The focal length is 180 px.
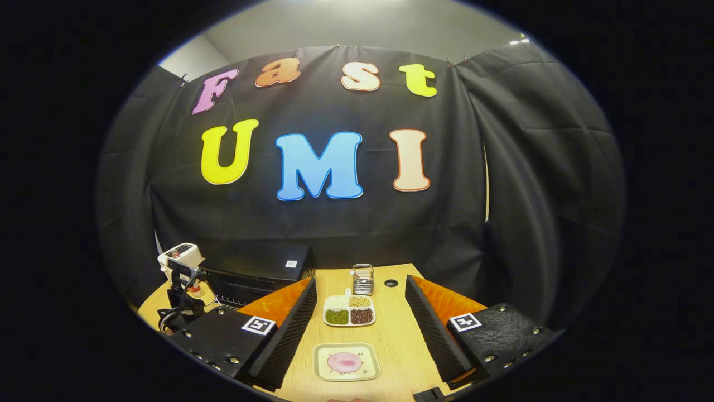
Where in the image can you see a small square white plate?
(321, 371)

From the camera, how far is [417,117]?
65.7cm

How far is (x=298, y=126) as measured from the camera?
61.9 centimetres

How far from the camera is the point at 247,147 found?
60.5 cm

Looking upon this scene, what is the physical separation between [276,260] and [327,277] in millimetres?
288

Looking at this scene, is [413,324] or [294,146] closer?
[413,324]

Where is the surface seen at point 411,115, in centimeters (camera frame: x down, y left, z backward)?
(-43.4, -22.9, -65.3)

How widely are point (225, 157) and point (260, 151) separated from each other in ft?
0.608

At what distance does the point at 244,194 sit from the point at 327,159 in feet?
1.278

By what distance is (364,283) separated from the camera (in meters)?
0.586

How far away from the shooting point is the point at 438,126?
26.17 inches

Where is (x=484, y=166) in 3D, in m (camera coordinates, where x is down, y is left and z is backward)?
(-0.195, -0.573, -0.645)

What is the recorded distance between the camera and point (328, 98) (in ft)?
1.995

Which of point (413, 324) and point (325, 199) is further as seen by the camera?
point (325, 199)

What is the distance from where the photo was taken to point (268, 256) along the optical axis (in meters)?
0.499

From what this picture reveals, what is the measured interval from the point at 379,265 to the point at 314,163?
0.574 m

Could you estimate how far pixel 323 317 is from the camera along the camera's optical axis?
43.0 cm
